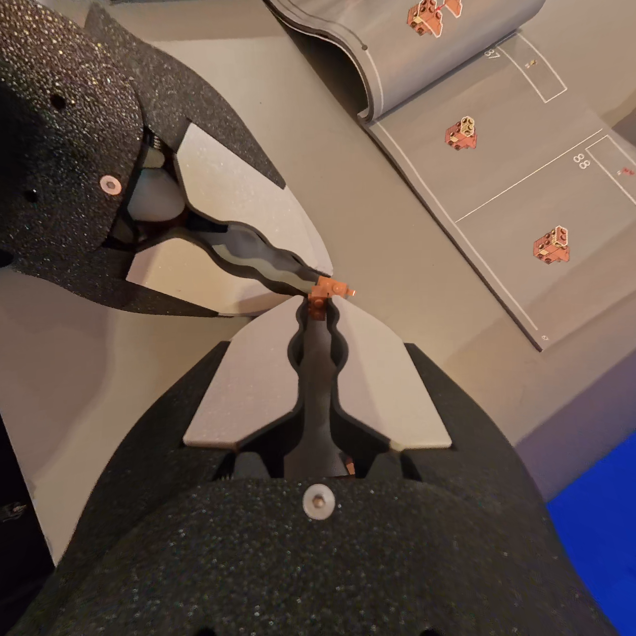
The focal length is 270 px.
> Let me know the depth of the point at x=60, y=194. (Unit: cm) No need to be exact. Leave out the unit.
9
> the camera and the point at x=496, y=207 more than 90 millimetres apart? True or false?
true
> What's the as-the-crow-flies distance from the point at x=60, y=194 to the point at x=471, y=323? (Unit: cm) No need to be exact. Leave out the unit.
20
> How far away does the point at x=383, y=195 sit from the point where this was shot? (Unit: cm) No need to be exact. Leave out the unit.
18
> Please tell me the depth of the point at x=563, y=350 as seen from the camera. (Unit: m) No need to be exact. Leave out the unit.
0.16
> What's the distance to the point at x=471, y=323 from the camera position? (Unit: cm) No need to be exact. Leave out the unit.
17
